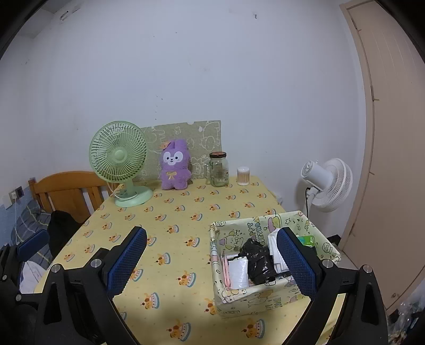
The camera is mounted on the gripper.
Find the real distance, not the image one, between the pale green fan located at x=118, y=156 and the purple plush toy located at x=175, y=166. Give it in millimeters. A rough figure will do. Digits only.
259
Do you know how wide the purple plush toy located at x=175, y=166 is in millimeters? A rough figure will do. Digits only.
128
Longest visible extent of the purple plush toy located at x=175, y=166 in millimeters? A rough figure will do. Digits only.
226
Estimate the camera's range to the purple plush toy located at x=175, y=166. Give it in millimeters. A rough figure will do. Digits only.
678
